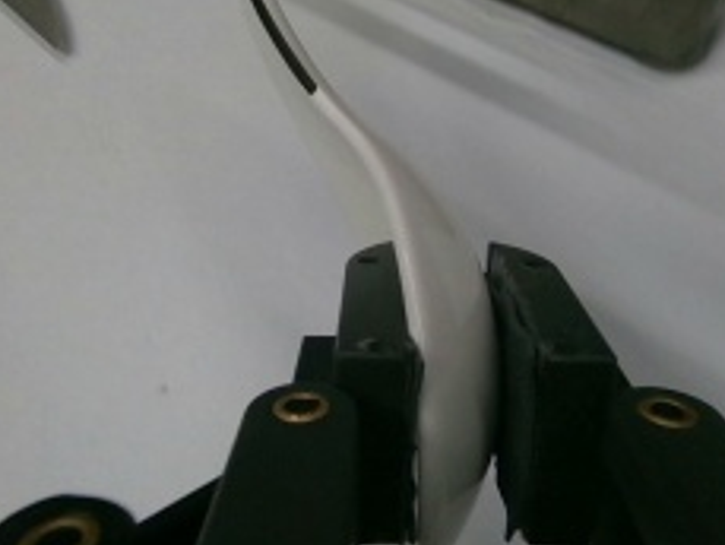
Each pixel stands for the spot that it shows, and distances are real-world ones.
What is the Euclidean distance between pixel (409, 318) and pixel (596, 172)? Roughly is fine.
approximately 4 inches
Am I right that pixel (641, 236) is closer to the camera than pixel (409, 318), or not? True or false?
false
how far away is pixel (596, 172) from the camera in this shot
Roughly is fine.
approximately 6 inches
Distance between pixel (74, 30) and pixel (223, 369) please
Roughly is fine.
approximately 5 inches
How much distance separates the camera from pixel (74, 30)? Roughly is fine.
approximately 9 inches
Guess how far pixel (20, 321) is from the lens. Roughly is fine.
approximately 7 inches
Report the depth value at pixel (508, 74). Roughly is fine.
approximately 7 inches
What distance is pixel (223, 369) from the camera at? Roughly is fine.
approximately 6 inches
